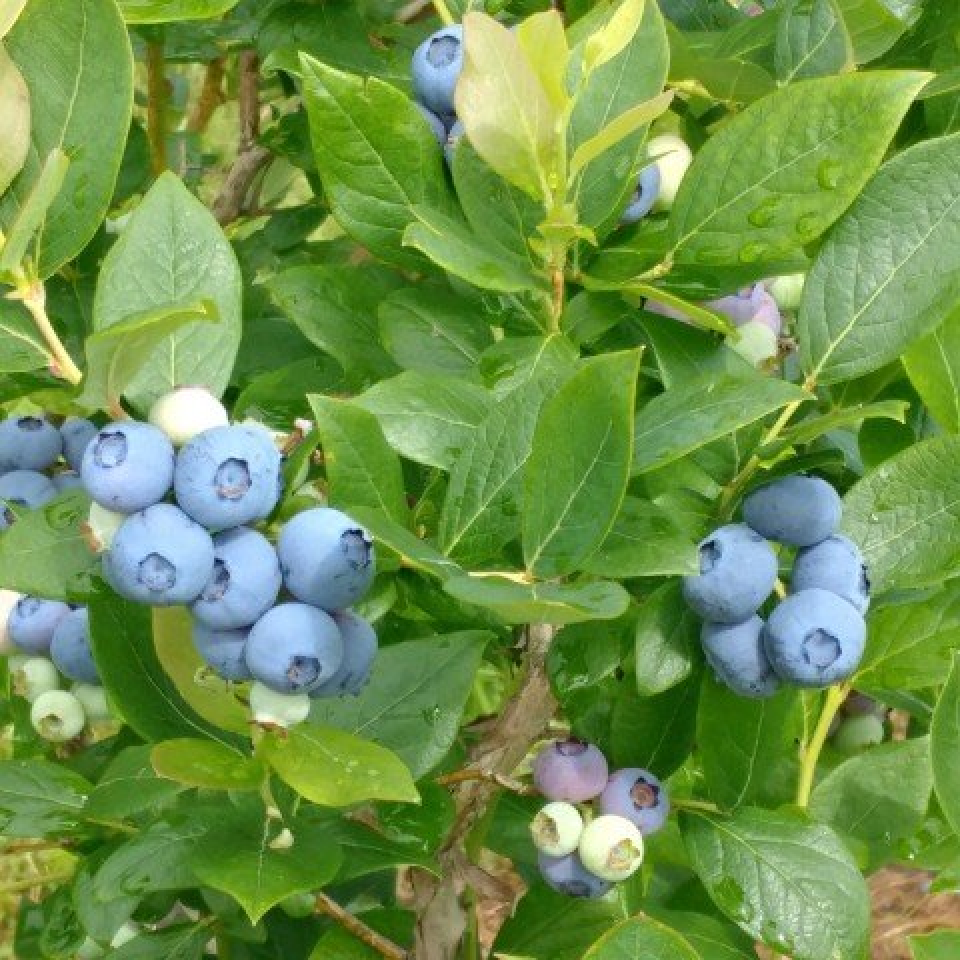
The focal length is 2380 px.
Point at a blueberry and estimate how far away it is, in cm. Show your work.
Location: (161, 557)
Endpoints: (105, 565), (213, 551)
Size in pixels = √((213 - 105)² + (565 - 551)²) = 109 px
Real size ≈ 1.5 cm
Distance from the camera = focal length · real size / size in pixels = 2380 · 1.5 / 109 = 32.8 cm
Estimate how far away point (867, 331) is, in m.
0.39
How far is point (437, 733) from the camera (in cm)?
39.9
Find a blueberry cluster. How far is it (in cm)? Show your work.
Location: (229, 557)
Endpoints: (113, 425), (357, 693)
Size in pixels = √((357 - 113)² + (693 - 425)²) = 362 px
Real size ≈ 5.1 cm
Distance from the camera = focal length · real size / size in pixels = 2380 · 5.1 / 362 = 33.5 cm
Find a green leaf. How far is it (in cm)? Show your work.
Location: (787, 167)
Endpoints: (675, 253), (913, 73)
Size in pixels = √((913 - 675)² + (253 - 73)²) = 298 px
Real size ≈ 4.7 cm
Distance from the camera = focal length · real size / size in pixels = 2380 · 4.7 / 298 = 37.5 cm
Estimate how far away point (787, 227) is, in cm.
38.0
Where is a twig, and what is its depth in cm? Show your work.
Location: (157, 105)
Endpoints: (155, 41), (157, 175)
Size in pixels = √((157 - 155)² + (175 - 41)²) = 134 px
Real size ≈ 3.2 cm
Distance from the camera = focal length · real size / size in pixels = 2380 · 3.2 / 134 = 56.8 cm
